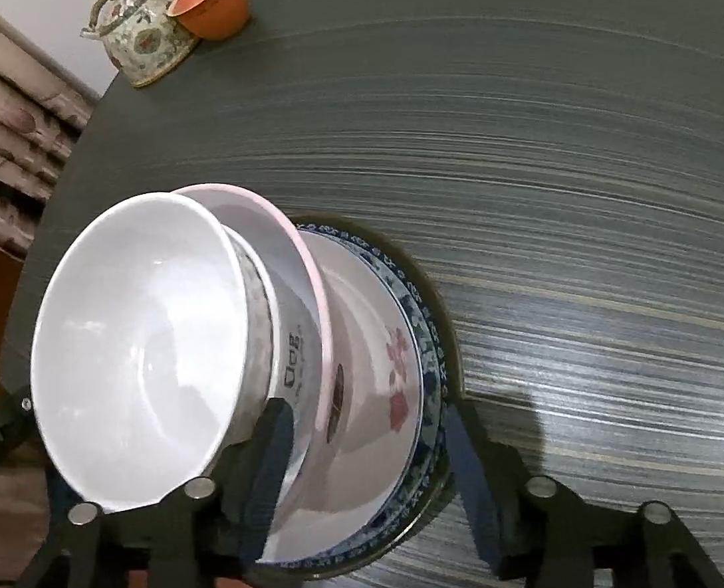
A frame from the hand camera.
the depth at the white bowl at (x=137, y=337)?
That's 16.7 centimetres.
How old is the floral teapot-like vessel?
The photo doesn't show how old it is.
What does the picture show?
A gripper is at a stack of bowls and plates on a dark striped table, with a patterned vessel and an orange item at the far edge.
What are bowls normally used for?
Holding or serving food
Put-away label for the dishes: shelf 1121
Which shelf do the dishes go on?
Shelf 1121
